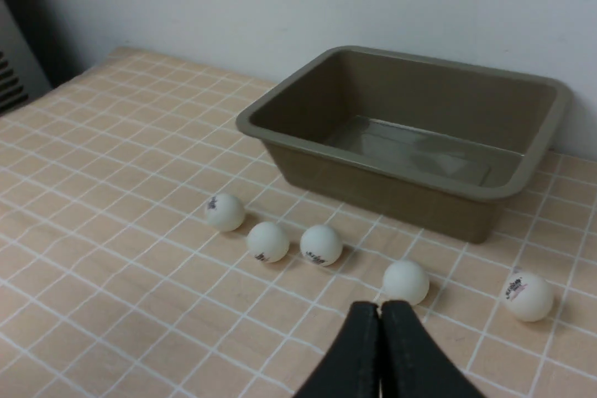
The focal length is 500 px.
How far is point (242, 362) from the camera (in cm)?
41.1
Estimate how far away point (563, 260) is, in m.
0.470
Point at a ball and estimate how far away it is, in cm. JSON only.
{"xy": [406, 278], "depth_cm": 42.1}
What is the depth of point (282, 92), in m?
0.583
